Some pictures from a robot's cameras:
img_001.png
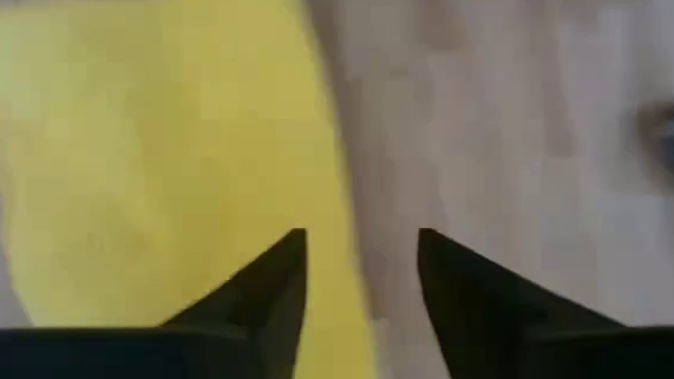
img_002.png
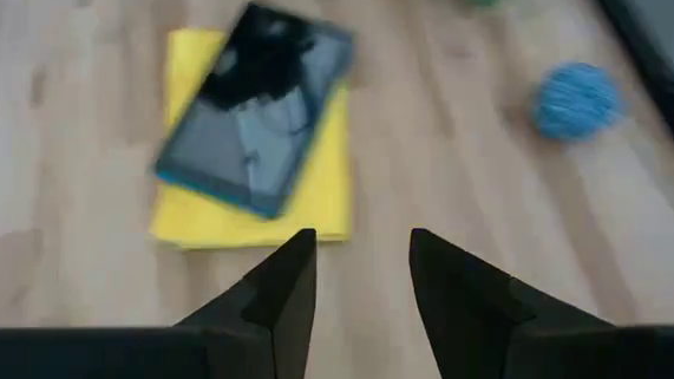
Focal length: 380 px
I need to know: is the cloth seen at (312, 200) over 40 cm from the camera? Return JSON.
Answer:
{"value": false}
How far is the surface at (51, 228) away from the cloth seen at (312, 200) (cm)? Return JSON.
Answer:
{"value_cm": 20.7}
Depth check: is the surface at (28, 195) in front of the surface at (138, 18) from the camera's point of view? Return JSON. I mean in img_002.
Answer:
{"value": true}
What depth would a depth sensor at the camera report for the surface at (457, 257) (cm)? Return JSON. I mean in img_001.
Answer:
{"value_cm": 8.5}
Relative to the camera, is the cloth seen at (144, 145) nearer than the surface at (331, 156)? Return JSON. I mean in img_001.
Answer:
{"value": true}
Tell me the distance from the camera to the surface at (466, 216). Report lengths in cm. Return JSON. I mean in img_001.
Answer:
{"value_cm": 21.5}
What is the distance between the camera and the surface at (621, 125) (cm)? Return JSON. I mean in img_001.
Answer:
{"value_cm": 25.3}
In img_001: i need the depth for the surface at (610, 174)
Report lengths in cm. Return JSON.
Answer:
{"value_cm": 24.5}
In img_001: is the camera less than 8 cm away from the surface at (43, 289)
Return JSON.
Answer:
{"value": false}
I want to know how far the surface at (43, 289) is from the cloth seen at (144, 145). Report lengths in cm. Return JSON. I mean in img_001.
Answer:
{"value_cm": 7.3}
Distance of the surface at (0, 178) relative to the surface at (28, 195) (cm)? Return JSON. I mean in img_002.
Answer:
{"value_cm": 3.0}
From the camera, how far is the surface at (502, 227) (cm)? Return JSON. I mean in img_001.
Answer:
{"value_cm": 22.0}
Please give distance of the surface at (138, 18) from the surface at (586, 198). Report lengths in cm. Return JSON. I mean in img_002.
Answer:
{"value_cm": 44.4}
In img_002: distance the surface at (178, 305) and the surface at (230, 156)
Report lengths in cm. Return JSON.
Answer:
{"value_cm": 11.9}
